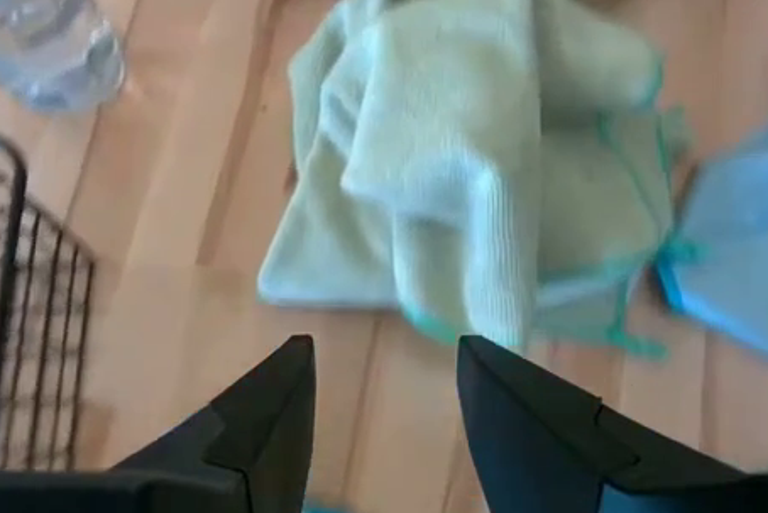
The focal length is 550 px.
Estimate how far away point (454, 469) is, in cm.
30.6
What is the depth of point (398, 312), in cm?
33.0
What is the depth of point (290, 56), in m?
0.38
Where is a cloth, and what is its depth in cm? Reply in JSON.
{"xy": [486, 146], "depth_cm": 22.2}
